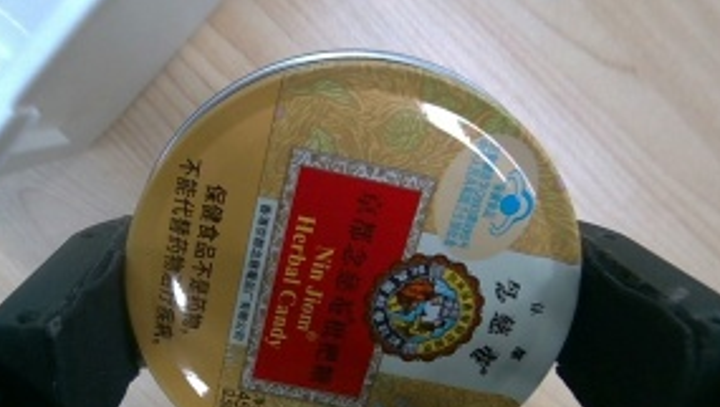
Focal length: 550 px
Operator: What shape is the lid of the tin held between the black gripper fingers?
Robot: Round, like a disc
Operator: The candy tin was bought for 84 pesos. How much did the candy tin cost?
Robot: The candy tin cost 84 pesos.
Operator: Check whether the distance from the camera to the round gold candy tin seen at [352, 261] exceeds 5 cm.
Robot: yep
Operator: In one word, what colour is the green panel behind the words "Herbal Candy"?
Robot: Red
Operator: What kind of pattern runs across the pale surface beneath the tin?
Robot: Wood grain
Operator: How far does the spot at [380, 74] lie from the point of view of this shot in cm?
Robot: 7
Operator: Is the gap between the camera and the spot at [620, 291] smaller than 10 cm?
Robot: yep
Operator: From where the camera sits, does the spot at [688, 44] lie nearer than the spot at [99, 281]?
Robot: nope
